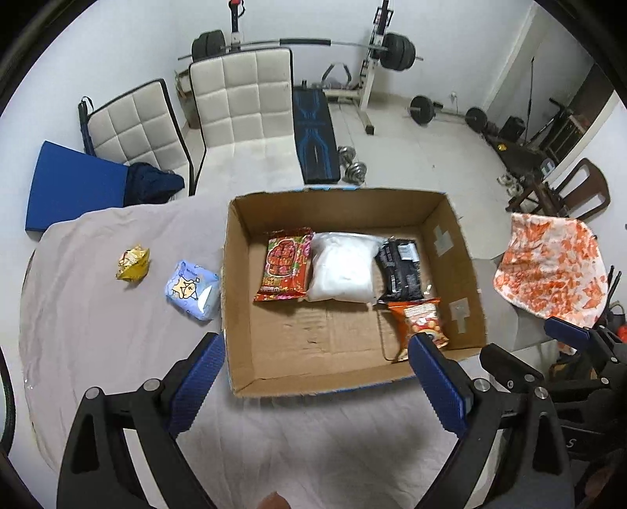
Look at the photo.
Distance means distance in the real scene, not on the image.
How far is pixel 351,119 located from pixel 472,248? Approximately 131.5 cm
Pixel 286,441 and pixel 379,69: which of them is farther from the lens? Pixel 379,69
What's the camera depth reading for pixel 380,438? Approximately 28.7 cm
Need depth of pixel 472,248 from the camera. Approximately 125.5 cm
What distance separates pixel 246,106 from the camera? Approximately 76.4 cm
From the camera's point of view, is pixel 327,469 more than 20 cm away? Yes
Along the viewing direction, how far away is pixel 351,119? Approximately 165.1 cm
